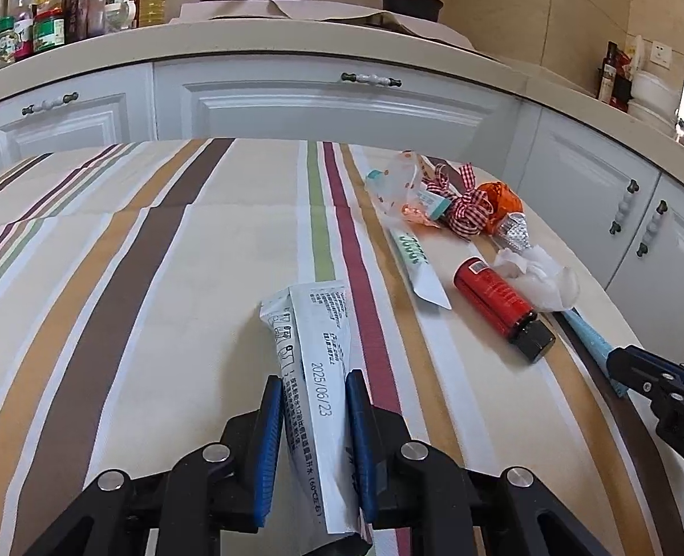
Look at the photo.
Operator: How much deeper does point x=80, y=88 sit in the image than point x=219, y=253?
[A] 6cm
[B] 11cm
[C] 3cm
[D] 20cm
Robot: D
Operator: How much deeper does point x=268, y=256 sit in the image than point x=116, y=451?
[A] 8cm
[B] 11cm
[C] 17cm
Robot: B
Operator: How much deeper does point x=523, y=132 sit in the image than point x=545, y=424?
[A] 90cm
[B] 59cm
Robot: B
